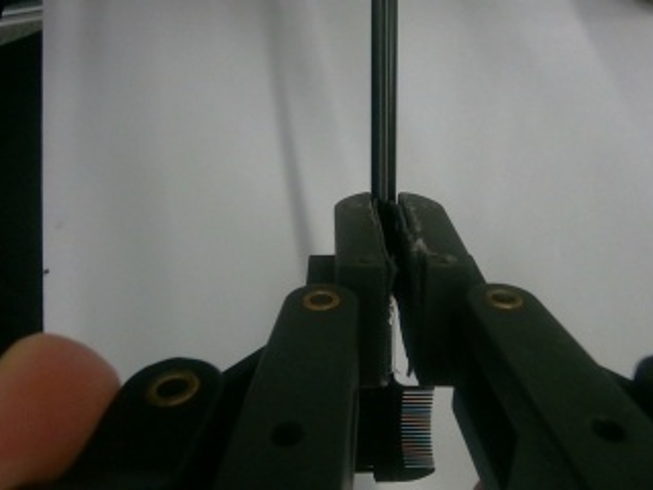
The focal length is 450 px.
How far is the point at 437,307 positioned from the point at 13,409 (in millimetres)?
64

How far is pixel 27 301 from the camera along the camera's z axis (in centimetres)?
17.8

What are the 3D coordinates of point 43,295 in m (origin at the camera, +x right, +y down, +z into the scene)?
(-0.109, 0.019, 0.177)

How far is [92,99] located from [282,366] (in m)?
0.20

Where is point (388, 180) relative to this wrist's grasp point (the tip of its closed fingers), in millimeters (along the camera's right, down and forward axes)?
(2, -24, 8)

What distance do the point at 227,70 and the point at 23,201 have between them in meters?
0.10

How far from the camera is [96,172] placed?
19.5cm

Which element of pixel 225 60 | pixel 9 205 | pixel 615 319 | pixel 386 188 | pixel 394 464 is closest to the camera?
pixel 394 464

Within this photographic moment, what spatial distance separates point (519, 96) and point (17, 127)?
229 mm

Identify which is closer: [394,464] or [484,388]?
[484,388]

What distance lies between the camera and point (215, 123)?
20.2 cm

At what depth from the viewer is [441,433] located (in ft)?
0.49

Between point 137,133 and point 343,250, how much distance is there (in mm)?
150

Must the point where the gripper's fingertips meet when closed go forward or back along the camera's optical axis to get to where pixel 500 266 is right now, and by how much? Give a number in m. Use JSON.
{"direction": "forward", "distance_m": 0.061}

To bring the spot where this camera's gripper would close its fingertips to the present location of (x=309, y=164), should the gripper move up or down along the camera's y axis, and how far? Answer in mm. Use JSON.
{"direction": "up", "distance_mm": 41}

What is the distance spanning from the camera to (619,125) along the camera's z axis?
19.4 cm

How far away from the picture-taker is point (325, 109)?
0.20 meters

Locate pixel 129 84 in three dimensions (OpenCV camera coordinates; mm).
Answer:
(-91, -75, 211)

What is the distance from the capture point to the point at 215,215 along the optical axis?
185mm

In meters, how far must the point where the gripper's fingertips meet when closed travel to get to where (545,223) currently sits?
0.10

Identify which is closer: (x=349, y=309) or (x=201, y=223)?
(x=349, y=309)

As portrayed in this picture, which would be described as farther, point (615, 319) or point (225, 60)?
point (225, 60)

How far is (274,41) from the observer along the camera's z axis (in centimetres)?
21.7

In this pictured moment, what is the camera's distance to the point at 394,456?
0.09m

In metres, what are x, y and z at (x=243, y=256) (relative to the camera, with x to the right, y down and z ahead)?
(-0.032, 0.004, 0.179)

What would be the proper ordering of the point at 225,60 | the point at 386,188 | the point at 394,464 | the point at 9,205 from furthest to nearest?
1. the point at 225,60
2. the point at 9,205
3. the point at 386,188
4. the point at 394,464

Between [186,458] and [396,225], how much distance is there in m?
0.07
